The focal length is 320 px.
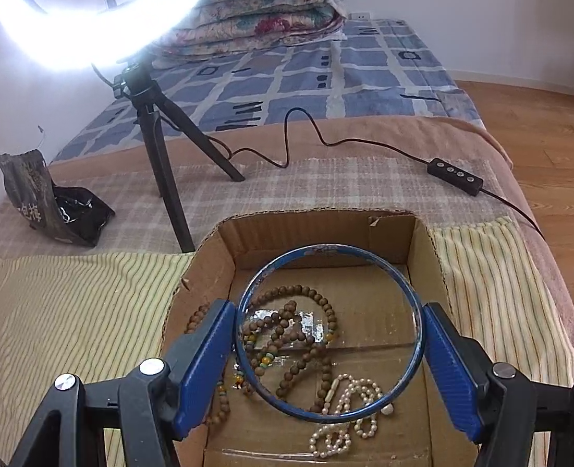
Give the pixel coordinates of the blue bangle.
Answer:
(269, 274)

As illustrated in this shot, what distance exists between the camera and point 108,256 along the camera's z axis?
337 mm

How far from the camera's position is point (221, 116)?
59.6 centimetres

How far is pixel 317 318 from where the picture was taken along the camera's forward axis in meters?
0.24

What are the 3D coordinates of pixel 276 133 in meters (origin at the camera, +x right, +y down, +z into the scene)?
(-0.017, -0.149, 0.466)

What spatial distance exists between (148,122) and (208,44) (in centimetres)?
84.8

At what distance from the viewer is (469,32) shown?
110.5cm

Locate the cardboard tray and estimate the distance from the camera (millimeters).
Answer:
[316, 230], 252 millimeters

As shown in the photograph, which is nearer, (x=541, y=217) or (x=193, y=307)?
(x=193, y=307)

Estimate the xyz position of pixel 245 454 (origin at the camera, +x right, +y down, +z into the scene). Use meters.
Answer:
(-0.033, 0.151, 0.182)

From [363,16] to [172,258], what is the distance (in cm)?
139.5

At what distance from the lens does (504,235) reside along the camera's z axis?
10.07 inches

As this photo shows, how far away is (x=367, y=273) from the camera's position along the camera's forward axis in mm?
264

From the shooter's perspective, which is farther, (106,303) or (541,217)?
(541,217)

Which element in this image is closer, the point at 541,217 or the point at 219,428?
the point at 219,428

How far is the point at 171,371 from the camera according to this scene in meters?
0.08

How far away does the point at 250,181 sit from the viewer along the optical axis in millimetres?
398

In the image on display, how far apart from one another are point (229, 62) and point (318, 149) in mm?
653

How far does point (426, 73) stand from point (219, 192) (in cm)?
56.2
